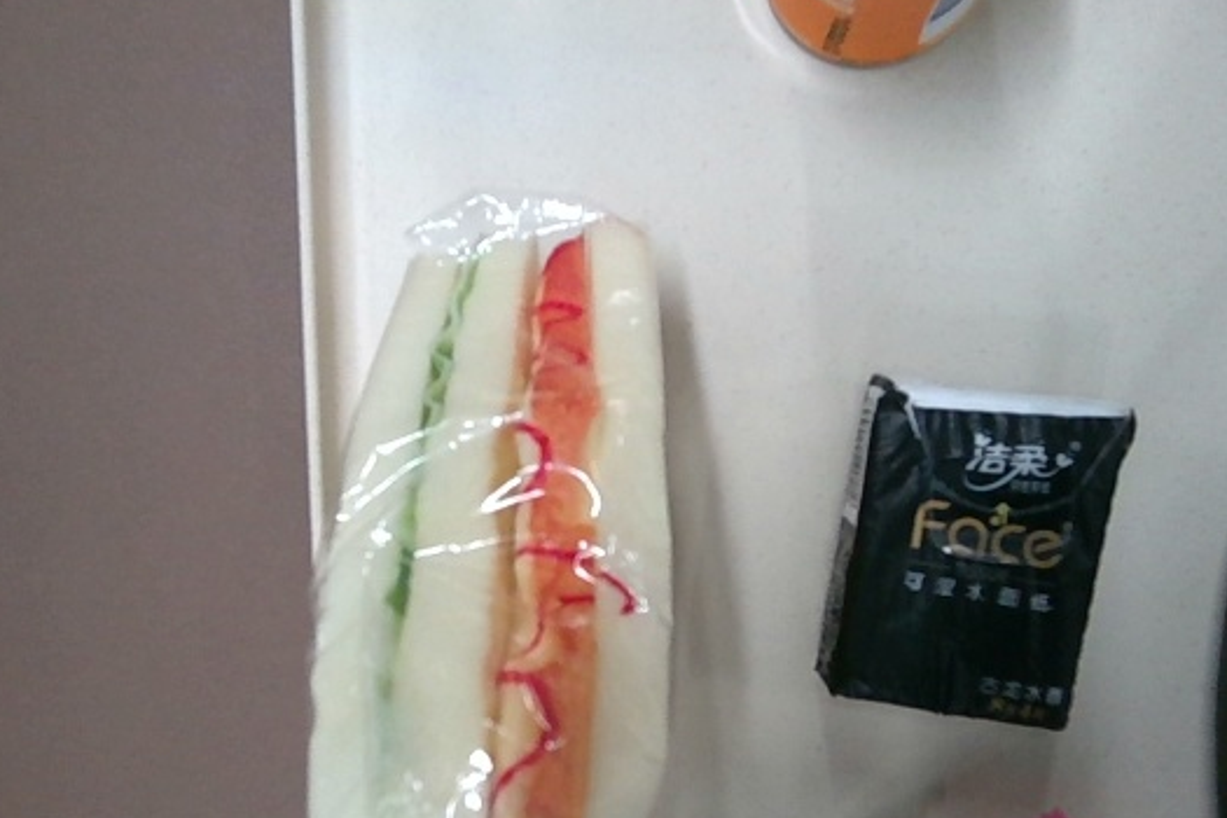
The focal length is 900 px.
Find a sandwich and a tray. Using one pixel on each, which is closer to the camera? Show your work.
Sandwich: at (484, 634), depth ≈ 11.9 cm
Tray: at (777, 281), depth ≈ 21.7 cm
Comparison: 11.9 < 21.7
Answer: sandwich
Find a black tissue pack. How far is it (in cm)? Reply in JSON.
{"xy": [975, 555], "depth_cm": 19.0}
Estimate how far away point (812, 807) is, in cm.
22.9
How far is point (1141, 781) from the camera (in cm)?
21.9
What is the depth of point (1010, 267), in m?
0.210
